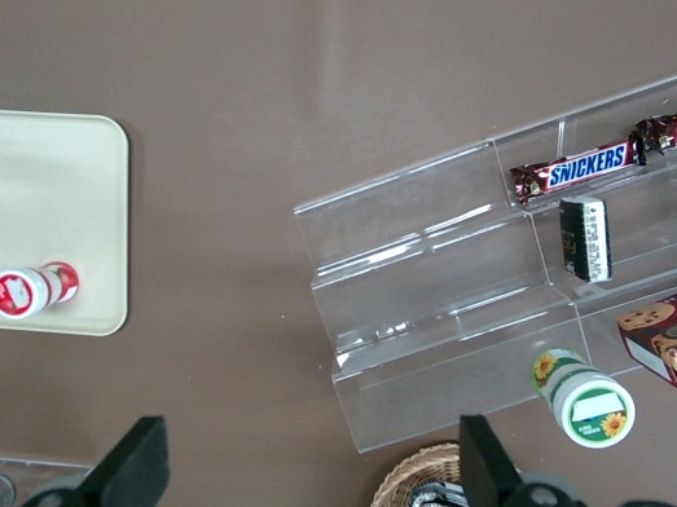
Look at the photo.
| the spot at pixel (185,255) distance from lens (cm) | 61.0 |
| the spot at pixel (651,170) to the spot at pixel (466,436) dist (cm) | 51.2 |
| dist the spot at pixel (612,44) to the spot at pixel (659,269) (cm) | 24.8 |
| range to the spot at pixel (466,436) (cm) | 13.1 |
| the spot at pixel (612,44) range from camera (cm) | 54.5 |
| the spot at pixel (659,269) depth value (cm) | 55.0 |
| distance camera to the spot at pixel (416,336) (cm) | 58.9 |
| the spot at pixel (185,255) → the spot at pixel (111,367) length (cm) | 17.1 |
